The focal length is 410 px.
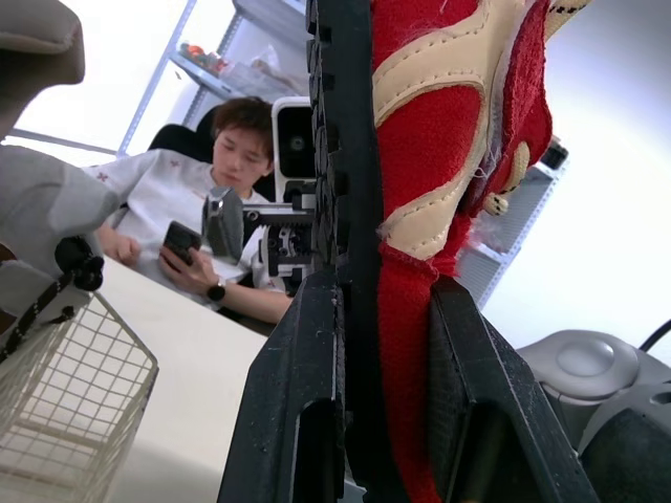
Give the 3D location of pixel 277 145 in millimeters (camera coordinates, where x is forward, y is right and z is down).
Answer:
(240, -35, -61)

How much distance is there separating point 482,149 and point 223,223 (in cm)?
11.5

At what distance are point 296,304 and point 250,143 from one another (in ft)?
3.576

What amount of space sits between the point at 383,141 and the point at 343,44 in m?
0.026

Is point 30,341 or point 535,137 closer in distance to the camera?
point 535,137

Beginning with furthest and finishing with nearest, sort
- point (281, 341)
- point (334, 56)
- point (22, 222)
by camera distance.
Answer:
1. point (22, 222)
2. point (334, 56)
3. point (281, 341)

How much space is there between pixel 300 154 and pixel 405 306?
17.9cm

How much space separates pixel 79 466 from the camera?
1.023 ft

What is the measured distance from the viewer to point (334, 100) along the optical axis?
0.091 metres

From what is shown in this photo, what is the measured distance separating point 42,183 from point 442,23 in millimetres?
183

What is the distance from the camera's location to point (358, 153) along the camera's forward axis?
87 mm

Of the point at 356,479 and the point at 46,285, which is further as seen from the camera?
the point at 46,285

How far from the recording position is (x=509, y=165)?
3.65 inches

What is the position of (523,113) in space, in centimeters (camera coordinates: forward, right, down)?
(8.4, 3.8, -2.8)

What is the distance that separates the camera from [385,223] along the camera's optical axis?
0.263 ft

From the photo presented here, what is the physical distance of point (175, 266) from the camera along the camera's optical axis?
3.002 ft

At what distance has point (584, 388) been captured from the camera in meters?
0.265

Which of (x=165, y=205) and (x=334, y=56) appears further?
(x=165, y=205)

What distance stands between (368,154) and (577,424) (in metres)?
0.265

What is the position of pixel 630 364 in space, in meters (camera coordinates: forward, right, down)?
(0.259, 0.186, 0.073)

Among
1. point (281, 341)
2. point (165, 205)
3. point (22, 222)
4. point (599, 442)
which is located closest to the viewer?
point (281, 341)

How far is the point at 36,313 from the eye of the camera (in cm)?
19.3

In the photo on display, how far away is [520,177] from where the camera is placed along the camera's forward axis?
0.101 metres
